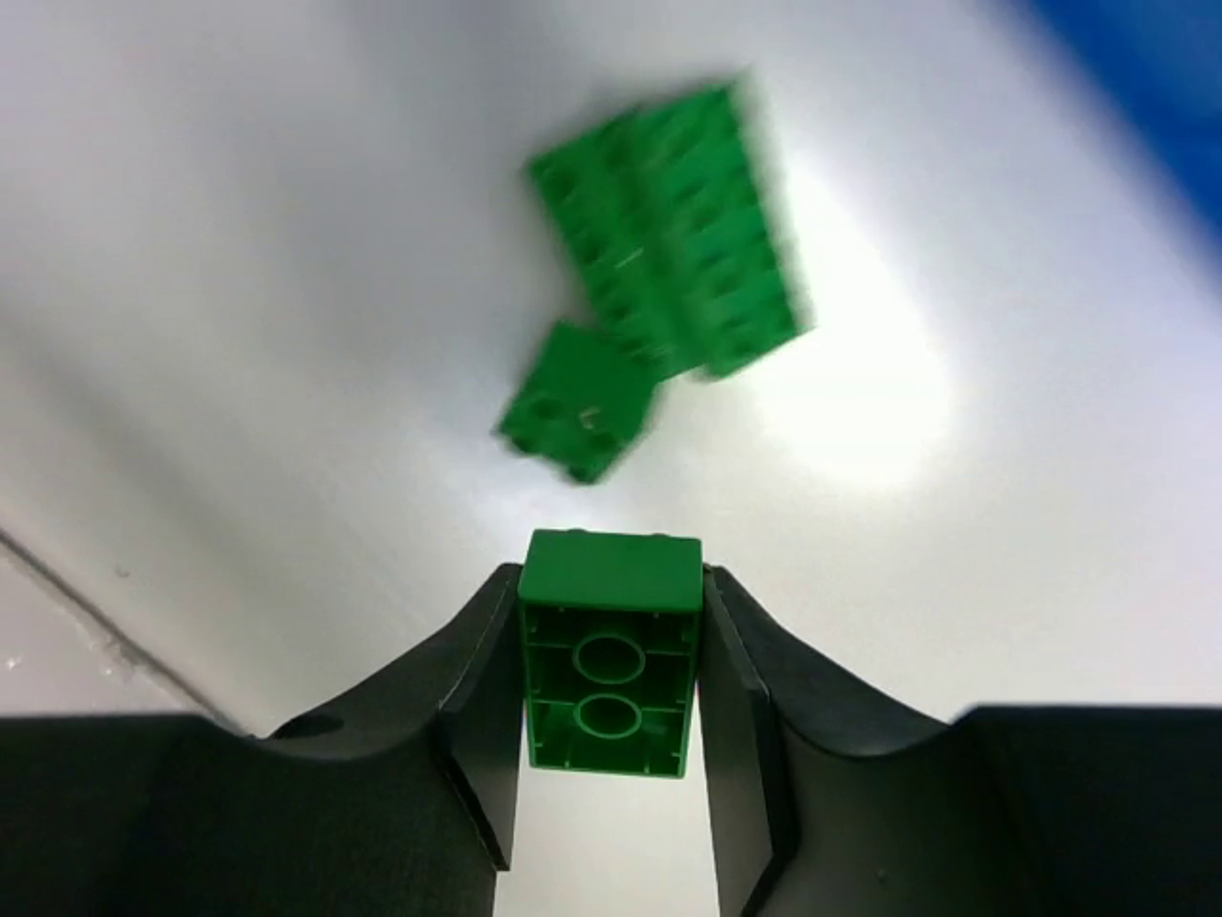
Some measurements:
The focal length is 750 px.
[request] How wide does the hand have to open to take the green lego brick @ (579, 409)?
[reply] roughly 0.029 m
